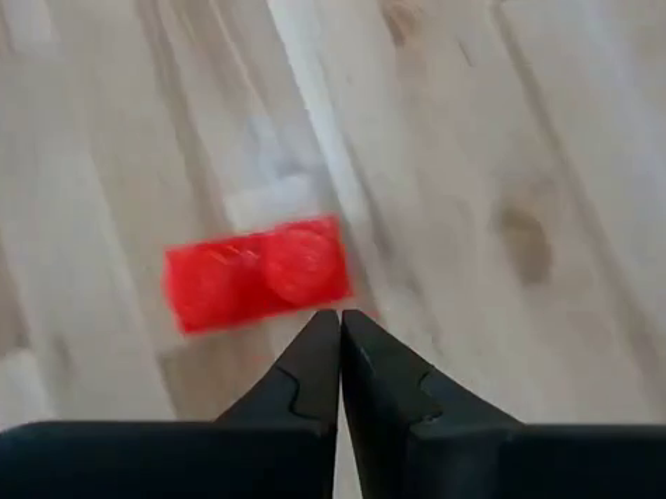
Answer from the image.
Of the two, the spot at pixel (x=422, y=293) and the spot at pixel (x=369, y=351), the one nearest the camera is the spot at pixel (x=369, y=351).
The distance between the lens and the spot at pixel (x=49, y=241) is 17.0 centimetres.
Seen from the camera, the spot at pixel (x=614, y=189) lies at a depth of 19.4 centimetres.
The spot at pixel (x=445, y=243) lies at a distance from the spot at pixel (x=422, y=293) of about 2.2 centimetres.
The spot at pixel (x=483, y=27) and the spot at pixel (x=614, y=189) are 8.7 centimetres apart.
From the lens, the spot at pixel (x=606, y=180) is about 19.4 centimetres away.
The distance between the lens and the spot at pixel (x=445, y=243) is 18.4 centimetres.
